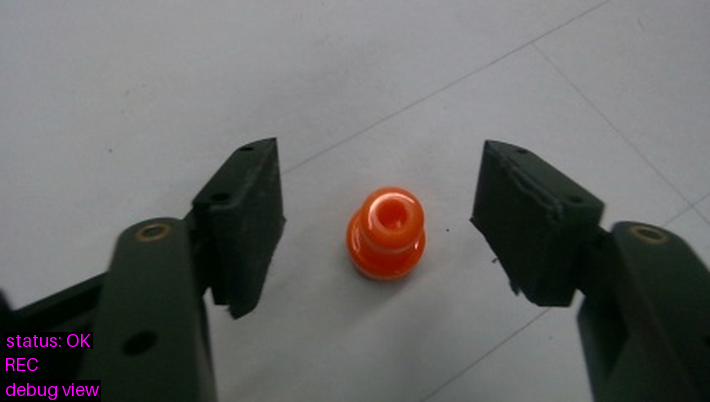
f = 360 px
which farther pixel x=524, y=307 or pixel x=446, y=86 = pixel x=446, y=86
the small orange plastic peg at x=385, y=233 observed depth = 11.0 cm
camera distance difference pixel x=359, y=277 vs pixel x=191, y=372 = 7.7 cm
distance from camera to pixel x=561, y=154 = 14.2 cm
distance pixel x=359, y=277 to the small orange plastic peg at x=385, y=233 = 2.4 cm
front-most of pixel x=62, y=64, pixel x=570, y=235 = pixel x=570, y=235
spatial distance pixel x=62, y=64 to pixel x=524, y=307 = 21.0 cm
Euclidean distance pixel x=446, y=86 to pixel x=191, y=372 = 14.0 cm
